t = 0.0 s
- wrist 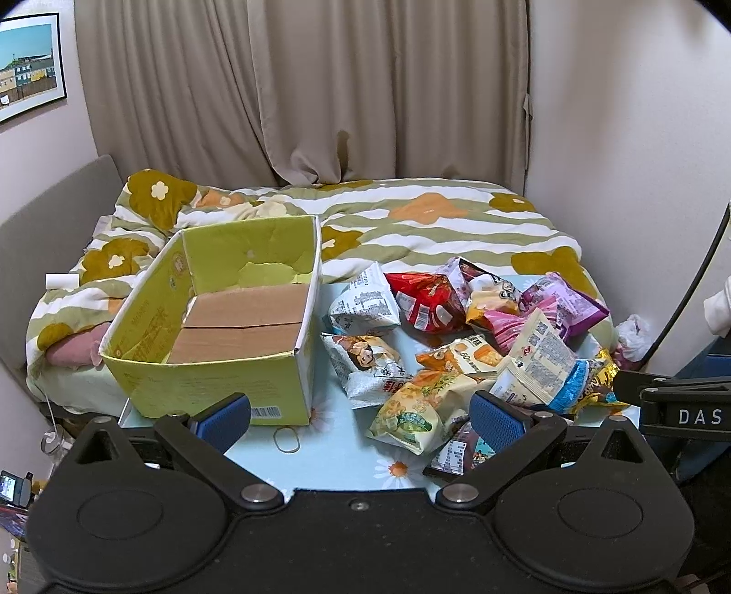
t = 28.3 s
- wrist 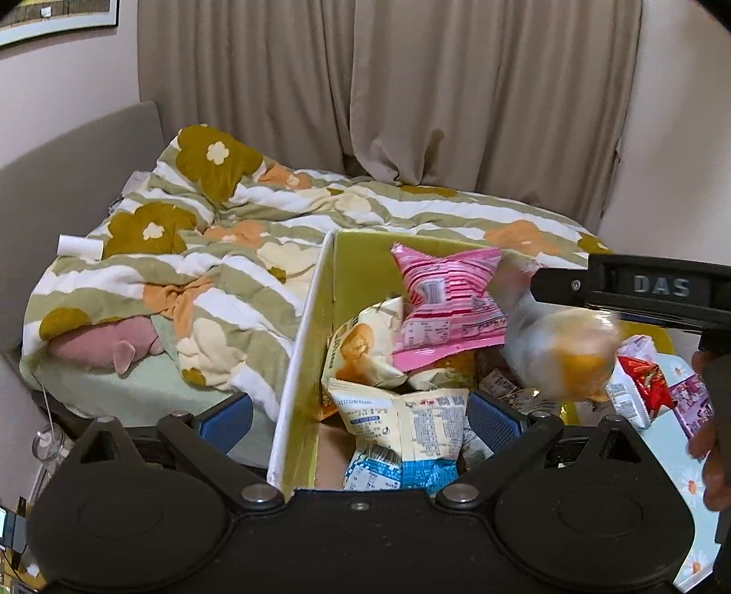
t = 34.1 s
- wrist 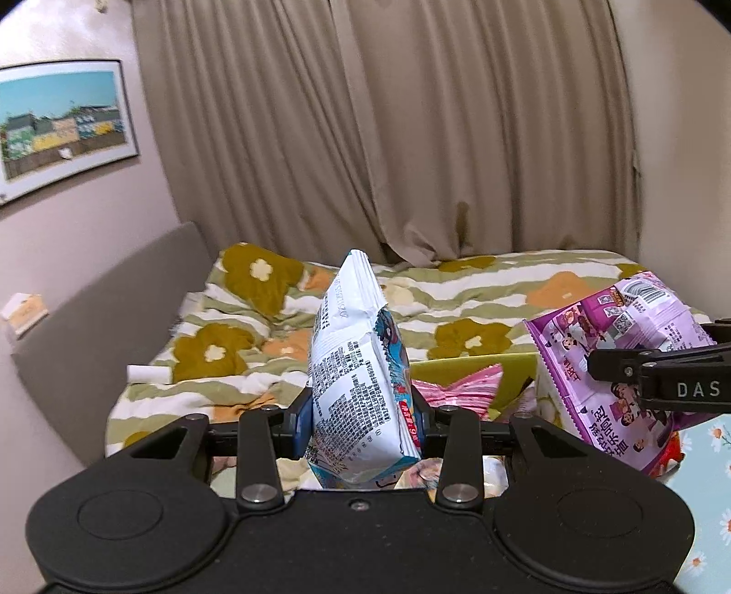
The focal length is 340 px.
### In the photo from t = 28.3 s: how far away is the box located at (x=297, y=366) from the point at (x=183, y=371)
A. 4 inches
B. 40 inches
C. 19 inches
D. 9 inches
C

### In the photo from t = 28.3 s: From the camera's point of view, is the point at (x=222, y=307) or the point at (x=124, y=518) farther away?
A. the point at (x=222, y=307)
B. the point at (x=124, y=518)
A

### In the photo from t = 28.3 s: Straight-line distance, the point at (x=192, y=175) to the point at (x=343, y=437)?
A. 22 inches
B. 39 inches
B

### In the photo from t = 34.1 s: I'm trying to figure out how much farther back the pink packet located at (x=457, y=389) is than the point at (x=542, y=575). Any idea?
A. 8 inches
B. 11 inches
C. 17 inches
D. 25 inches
B

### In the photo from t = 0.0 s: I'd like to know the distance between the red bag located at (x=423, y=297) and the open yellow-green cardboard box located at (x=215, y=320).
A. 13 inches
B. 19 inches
A

